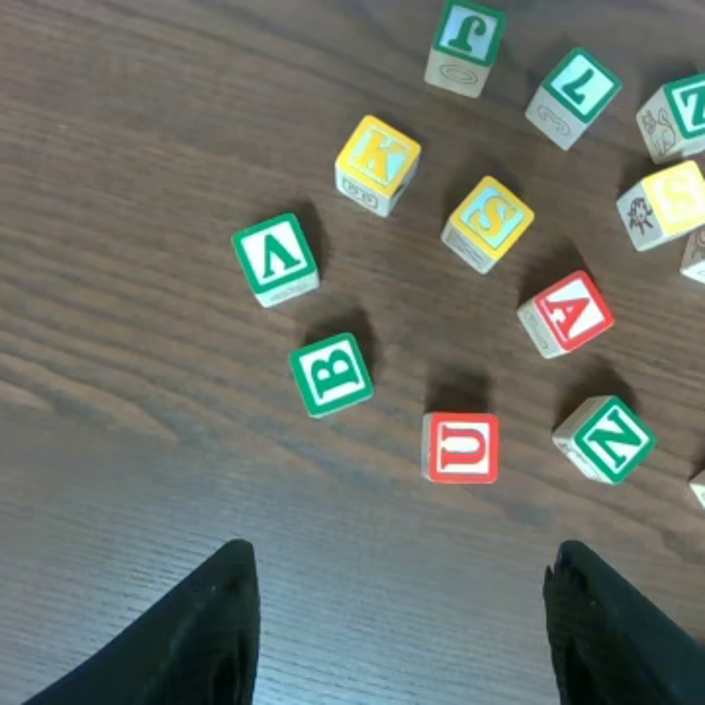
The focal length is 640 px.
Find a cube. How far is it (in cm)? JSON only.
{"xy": [378, 159], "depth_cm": 29.2}
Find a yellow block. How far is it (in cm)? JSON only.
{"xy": [492, 218], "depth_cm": 29.2}
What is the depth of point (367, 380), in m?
0.280
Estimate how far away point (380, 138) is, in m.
0.292
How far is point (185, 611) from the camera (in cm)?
7.1
